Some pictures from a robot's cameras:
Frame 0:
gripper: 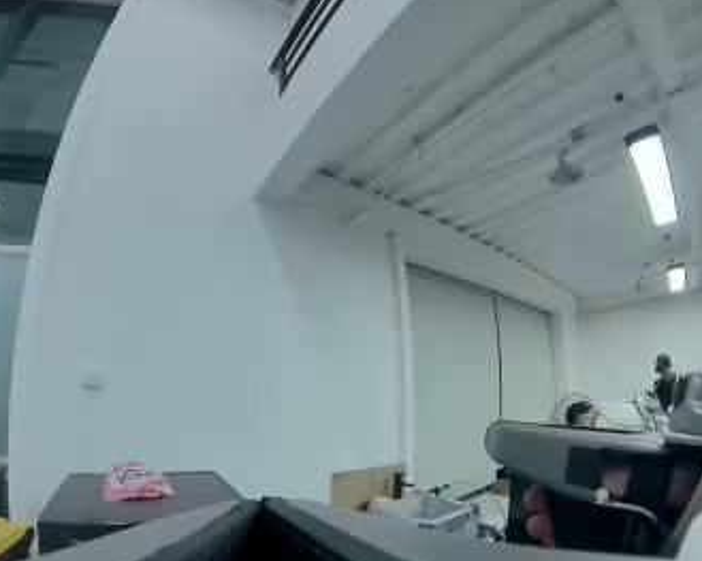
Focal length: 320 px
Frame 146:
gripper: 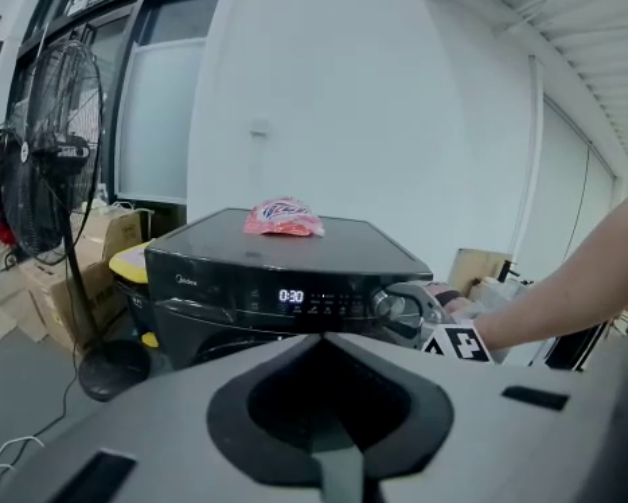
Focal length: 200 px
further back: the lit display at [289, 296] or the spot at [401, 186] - The spot at [401, 186]
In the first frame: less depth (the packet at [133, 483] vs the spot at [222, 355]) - The packet at [133, 483]
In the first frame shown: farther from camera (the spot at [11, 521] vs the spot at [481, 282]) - The spot at [481, 282]
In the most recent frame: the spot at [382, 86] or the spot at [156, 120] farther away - The spot at [156, 120]
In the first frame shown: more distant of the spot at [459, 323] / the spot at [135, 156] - The spot at [459, 323]
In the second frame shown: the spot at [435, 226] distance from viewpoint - 1.11 m
